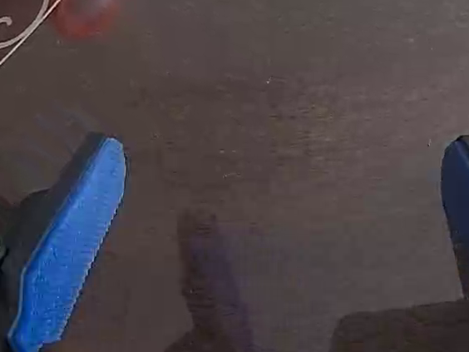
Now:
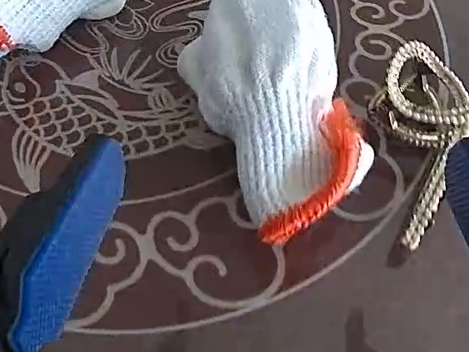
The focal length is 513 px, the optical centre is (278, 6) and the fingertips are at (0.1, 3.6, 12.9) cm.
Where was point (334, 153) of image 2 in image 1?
out of view
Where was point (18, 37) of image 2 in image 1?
out of view
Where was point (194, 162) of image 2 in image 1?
out of view
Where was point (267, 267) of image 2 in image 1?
[36, 1]
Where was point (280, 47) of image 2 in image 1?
out of view
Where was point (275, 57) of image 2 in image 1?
out of view
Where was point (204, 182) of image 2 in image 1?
out of view
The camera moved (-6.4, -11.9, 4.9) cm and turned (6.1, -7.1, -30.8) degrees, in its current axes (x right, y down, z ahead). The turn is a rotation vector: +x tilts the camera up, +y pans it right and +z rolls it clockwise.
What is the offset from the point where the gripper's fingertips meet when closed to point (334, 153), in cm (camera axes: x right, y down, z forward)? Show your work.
Match in image 1: out of view, so can't triangulate
Depth ≈ 15.9 cm
Right of the camera ≈ 1.8 cm
Down from the camera ≈ 4.7 cm
Offset = (right, down, depth) − fingertips = (1.8, 4.7, 15.9) − (0.1, 3.6, 12.9) = (1.7, 1.1, 3.0) cm
If I closed now, would that point be between the fingertips? no
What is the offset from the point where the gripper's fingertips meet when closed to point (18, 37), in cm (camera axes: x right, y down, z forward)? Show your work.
Match in image 1: out of view, so can't triangulate
Depth ≈ 21.1 cm
Right of the camera ≈ -11.8 cm
Down from the camera ≈ 1.4 cm
Offset = (right, down, depth) − fingertips = (-11.8, 1.4, 21.1) − (0.1, 3.6, 12.9) = (-11.9, -2.2, 8.2) cm
If I closed now, would that point be between the fingertips? no
